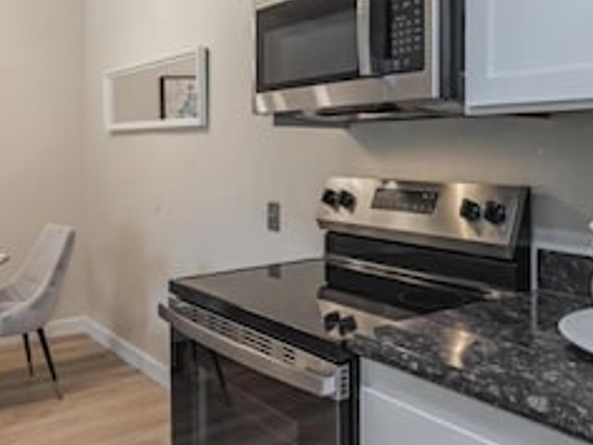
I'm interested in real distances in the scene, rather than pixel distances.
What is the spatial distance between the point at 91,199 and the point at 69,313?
78cm

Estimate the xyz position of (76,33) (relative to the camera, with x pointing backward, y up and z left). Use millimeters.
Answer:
(-4578, 1342, 1534)

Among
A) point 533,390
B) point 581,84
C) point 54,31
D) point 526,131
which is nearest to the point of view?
point 533,390

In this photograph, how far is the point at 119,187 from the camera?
4160 mm

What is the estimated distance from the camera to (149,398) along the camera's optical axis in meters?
3.53

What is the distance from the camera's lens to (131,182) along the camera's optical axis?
3.99m

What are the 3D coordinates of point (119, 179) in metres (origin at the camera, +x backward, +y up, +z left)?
(-4.16, 0.29, 1.09)

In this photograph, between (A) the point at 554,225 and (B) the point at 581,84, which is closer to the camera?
(B) the point at 581,84

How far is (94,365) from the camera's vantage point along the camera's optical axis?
13.4 ft

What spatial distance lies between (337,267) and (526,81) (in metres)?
0.96

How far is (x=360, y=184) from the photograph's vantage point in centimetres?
209

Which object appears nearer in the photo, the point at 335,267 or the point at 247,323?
the point at 247,323

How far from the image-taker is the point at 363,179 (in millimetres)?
2090

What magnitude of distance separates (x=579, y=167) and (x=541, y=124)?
147 mm

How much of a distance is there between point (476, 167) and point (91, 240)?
3417 millimetres

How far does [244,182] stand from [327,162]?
61 centimetres

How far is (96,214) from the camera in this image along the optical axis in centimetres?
452

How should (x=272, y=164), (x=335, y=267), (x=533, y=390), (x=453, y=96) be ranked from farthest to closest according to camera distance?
1. (x=272, y=164)
2. (x=335, y=267)
3. (x=453, y=96)
4. (x=533, y=390)

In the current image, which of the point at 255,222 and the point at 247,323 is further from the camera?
the point at 255,222

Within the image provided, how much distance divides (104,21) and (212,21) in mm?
1526

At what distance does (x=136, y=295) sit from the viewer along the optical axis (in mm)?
3947

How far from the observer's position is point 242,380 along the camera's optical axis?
1573mm

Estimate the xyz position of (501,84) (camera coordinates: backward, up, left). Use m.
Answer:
(-1.33, 0.29, -0.42)
